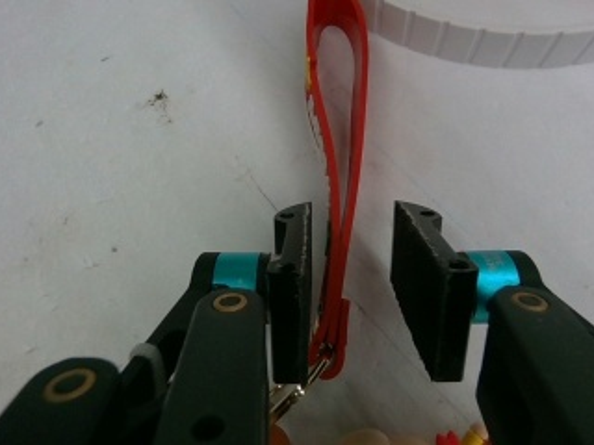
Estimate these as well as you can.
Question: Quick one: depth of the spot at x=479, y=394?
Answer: roughly 7.1 centimeters

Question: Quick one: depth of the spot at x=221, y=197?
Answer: roughly 12.4 centimeters

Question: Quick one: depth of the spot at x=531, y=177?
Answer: roughly 11.1 centimeters

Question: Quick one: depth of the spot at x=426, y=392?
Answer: roughly 10.4 centimeters

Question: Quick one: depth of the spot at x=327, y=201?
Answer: roughly 11.6 centimeters

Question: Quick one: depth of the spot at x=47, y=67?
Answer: roughly 14.5 centimeters

